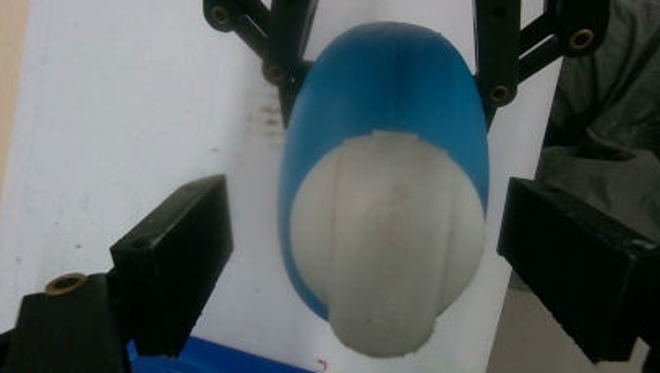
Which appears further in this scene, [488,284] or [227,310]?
[227,310]

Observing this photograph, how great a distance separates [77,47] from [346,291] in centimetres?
40.6

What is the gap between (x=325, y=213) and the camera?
6.8 cm

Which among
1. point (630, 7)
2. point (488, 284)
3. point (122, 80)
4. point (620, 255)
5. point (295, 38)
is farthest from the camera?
point (630, 7)

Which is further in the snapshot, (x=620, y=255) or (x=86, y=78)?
(x=86, y=78)

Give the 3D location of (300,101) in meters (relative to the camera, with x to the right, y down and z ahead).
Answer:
(-0.008, -0.022, 0.093)

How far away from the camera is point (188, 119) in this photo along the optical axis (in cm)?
33.6

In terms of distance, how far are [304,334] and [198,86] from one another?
0.839 ft

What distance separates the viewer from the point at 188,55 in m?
0.332

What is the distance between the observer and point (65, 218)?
0.355 m

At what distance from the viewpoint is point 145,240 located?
0.228 feet

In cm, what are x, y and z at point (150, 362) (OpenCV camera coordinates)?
(-15.8, 15.5, 30.9)

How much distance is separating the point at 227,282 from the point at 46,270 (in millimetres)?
195

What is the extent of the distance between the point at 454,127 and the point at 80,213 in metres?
0.395

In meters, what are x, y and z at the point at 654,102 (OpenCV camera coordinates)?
(0.364, -0.094, 0.391)

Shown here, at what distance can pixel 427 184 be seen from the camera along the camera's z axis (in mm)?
64

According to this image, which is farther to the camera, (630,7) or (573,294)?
(630,7)

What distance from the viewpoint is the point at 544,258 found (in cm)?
8.4

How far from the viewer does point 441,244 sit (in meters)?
0.065

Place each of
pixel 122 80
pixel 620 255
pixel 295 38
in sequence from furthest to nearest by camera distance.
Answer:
pixel 122 80
pixel 295 38
pixel 620 255

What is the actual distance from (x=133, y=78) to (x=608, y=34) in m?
0.512

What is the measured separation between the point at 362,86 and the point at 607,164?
1.369 feet

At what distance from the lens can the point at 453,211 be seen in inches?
2.63
